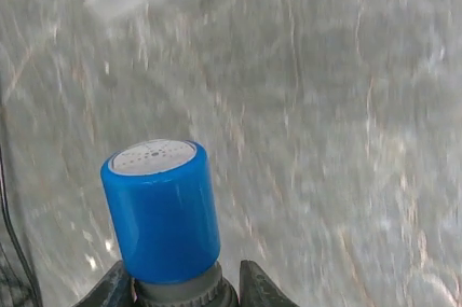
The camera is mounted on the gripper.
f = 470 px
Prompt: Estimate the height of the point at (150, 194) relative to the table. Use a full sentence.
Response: Relative to the table, the height of the point at (150, 194) is 14.8 cm.

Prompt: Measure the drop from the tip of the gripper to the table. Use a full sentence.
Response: The tool tip's height over the table is 12.2 cm.

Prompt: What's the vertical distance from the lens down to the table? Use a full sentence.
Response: The camera is 23.6 cm above the table.

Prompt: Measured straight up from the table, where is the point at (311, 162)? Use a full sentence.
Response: Relative to the table, the height of the point at (311, 162) is 0.0 cm.

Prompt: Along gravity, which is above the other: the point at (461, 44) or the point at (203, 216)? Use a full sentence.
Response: The one that's higher is the point at (203, 216).

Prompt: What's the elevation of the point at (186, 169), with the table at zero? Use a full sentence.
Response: The point at (186, 169) is 14.1 cm above the table.

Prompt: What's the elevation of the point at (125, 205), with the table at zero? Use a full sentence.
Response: Measured up from the table, the point at (125, 205) is at 14.8 cm.

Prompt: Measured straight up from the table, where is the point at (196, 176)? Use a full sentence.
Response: The point at (196, 176) is 13.9 cm above the table.

